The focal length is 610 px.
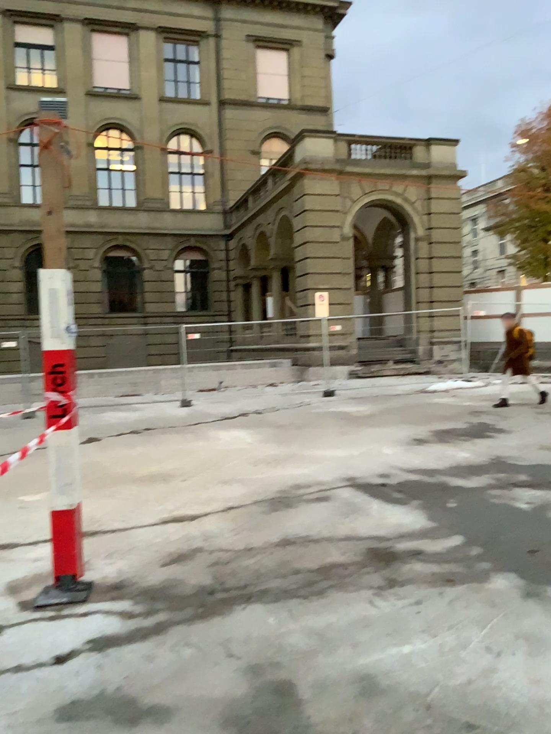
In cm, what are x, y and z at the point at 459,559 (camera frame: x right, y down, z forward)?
(117, 127, 387)

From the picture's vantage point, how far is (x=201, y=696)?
255cm

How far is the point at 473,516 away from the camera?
15.2ft

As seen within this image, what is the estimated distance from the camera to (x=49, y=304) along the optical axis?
376 centimetres

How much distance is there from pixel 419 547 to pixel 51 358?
8.87ft

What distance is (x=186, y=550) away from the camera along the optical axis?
4.37 meters

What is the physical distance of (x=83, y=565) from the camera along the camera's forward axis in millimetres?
4191

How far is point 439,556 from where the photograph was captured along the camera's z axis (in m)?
3.93

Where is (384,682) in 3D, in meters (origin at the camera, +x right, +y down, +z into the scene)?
(0.46, 1.36, 2.56)

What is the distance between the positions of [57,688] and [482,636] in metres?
1.95

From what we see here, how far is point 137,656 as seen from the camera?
2906mm

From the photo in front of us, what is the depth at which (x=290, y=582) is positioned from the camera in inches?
145

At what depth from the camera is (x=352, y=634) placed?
2992mm

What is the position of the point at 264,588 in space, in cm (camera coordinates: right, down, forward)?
(-6, 136, 363)
